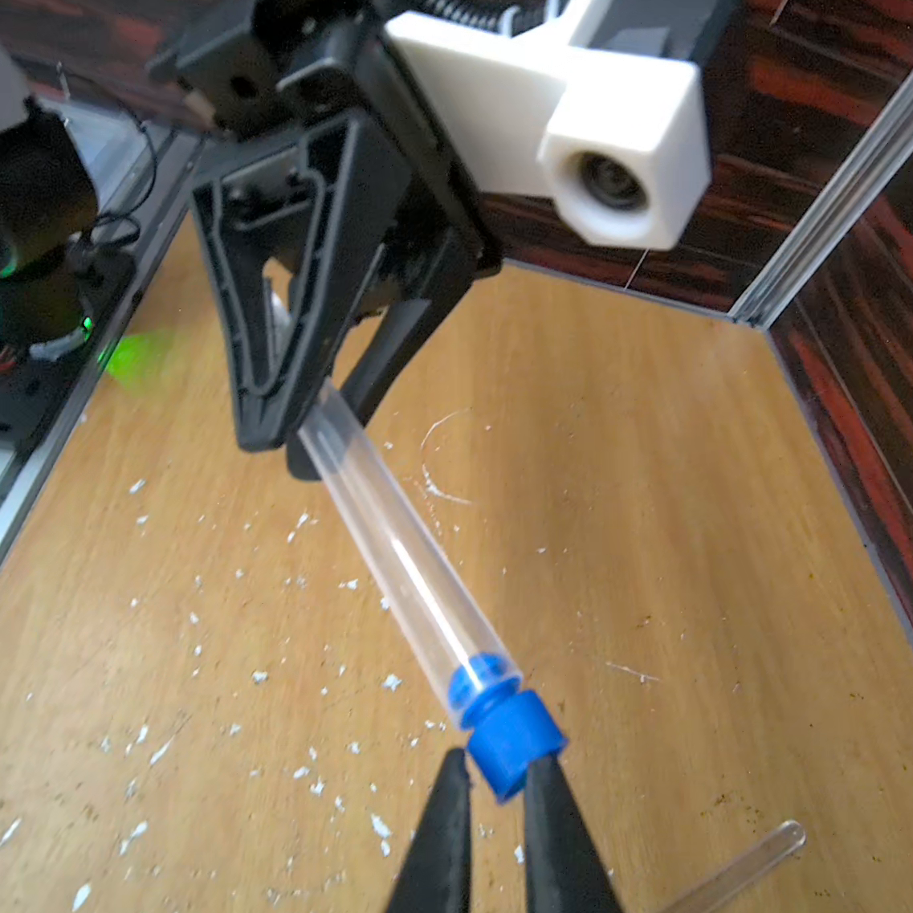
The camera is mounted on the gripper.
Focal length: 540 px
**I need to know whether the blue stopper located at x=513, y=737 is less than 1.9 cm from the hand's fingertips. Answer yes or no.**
yes

